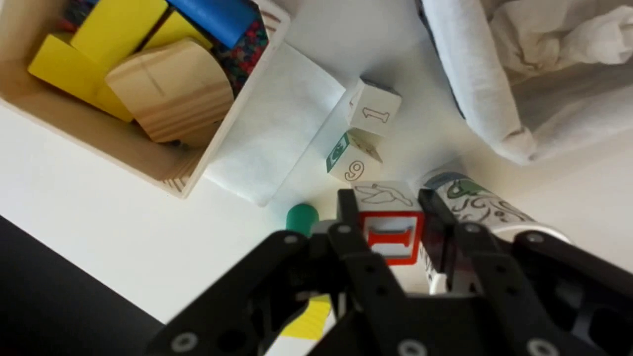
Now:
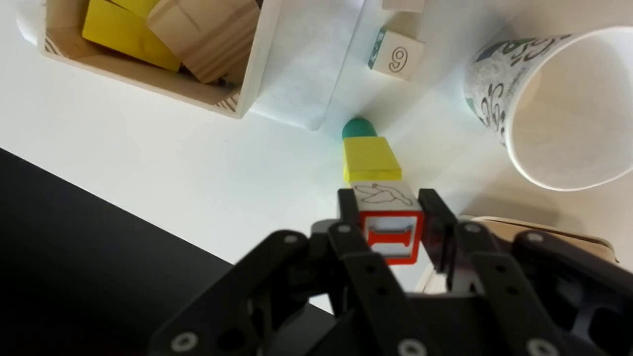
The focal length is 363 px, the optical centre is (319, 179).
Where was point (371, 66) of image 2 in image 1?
[328, 168]
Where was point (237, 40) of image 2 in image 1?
[200, 111]
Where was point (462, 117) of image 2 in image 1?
hidden
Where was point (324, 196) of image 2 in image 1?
hidden
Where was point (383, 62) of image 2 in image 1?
[340, 170]
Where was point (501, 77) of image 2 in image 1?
hidden
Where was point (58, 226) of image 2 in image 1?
out of view
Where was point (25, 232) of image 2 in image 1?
out of view
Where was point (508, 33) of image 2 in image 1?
[457, 165]
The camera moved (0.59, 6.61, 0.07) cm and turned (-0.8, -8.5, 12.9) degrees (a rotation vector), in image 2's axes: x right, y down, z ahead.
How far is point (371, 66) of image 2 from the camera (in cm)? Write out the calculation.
Match in image 1: (328, 168)
Lens distortion: small
Without the rotation = (328, 168) rotated by (0.8, 8.5, -12.9) degrees = (379, 155)
Parallax in y = 155 - 66 = 89 px
Pixels from centre = 155 - 179 = -24 px
Depth = (focal length * move down - pixels from centre * move ahead) / parallax = (363 * 6.61 - (-24) * 0.07) / 89 = (2399.43 - (-1.68)) / 89 = 2401.11 / 89 = 27.0 cm
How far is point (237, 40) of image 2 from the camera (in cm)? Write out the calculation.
Match in image 1: (200, 111)
Lens distortion: small
Without the rotation = (200, 111) rotated by (0.8, 8.5, -12.9) degrees = (245, 130)
Parallax in y = 130 - 40 = 90 px
Pixels from centre = 130 - 179 = -49 px
Depth = (focal length * move down - pixels from centre * move ahead) / parallax = (363 * 6.61 - (-49) * 0.07) / 90 = (2399.43 - (-3.43)) / 90 = 2402.86 / 90 = 26.7 cm
